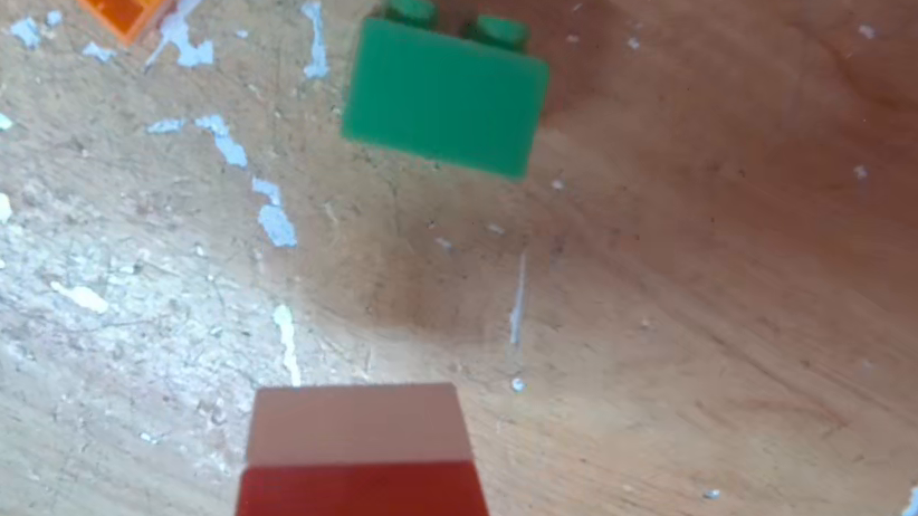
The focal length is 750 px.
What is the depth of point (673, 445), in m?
0.171
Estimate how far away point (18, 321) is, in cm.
16.4
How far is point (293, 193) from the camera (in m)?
0.160
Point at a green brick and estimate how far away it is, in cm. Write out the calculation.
Location: (443, 94)
Edge pixels: (355, 61), (542, 106)
Size in the image = sqrt((542 - 355)**2 + (106 - 61)**2) = 192 px
Actual size ~ 3.2 cm
Distance = focal length * actual size / size in the image = 750 * 3.2 / 192 = 12.5 cm
